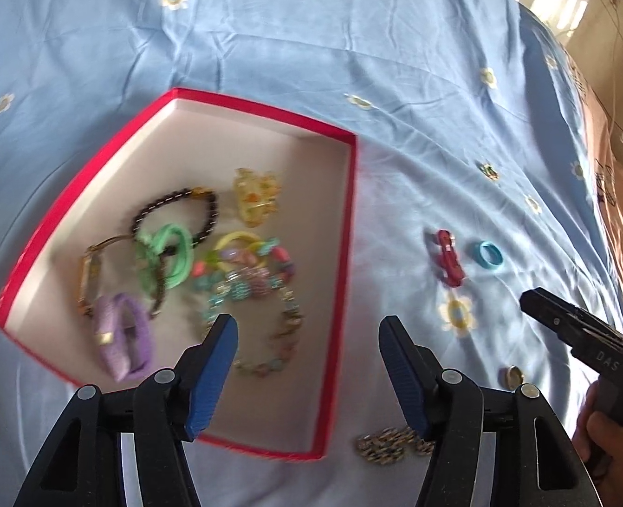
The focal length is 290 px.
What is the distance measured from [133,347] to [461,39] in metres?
0.661

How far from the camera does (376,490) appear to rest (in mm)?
124

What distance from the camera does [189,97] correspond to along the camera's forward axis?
25.8 centimetres

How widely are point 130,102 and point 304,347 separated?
353 mm

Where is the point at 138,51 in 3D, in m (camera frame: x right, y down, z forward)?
(-0.244, -0.283, 0.273)

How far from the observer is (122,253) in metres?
0.166

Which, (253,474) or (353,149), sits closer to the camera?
(253,474)

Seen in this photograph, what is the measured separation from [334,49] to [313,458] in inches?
19.29

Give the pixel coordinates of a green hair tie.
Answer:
[167,253]

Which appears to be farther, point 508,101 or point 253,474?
point 508,101

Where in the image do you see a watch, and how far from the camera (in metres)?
[89, 276], 0.140 metres

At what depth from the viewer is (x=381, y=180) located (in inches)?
11.07

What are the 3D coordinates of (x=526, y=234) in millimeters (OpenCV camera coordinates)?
(284, -23, 301)

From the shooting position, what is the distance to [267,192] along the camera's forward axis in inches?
8.06

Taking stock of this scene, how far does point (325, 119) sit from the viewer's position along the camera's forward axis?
0.998ft

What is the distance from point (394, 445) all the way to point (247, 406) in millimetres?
93

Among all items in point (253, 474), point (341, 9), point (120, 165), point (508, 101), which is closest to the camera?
point (253, 474)

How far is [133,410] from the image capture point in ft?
0.187

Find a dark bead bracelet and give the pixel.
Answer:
(176, 216)

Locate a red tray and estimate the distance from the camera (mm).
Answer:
(345, 239), 205 mm

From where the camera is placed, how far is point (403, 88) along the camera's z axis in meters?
0.396

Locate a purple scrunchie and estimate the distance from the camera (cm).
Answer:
(124, 341), 12.5 cm

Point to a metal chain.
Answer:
(386, 445)
